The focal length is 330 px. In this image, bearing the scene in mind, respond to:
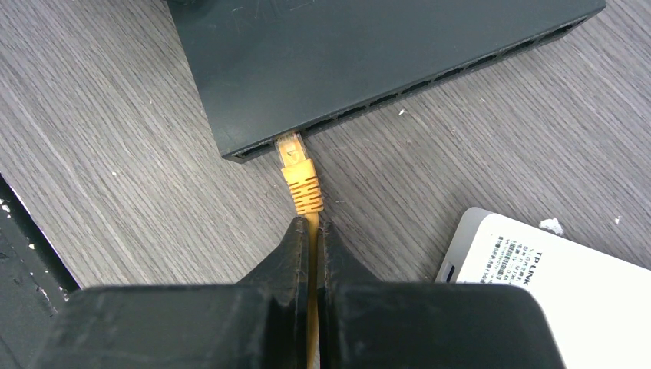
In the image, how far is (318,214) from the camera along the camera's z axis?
5.96 inches

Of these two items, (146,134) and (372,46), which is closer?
(372,46)

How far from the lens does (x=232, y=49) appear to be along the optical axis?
13.0cm

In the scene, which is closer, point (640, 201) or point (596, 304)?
point (596, 304)

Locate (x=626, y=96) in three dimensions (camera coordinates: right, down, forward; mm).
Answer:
(134, -40, 144)

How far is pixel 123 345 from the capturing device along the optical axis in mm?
31

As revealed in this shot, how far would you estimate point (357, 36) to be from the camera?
0.13 m

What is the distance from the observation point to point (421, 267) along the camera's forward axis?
148 millimetres

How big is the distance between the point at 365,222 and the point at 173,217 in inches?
3.56

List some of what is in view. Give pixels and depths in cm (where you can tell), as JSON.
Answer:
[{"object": "plug", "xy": [295, 157], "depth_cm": 13.5}, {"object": "switch", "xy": [369, 54], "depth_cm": 12.6}, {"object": "orange cable", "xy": [311, 254]}]

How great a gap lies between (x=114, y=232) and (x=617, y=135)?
235 millimetres

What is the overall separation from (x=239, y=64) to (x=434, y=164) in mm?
93

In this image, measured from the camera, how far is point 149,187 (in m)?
0.16

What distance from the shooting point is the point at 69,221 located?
0.16 m

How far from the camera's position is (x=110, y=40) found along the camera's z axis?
0.16m

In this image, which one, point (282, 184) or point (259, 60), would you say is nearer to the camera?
point (259, 60)

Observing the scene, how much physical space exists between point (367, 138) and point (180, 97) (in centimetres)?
9.2

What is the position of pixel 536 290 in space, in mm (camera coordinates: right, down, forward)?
(77, 36, 117)
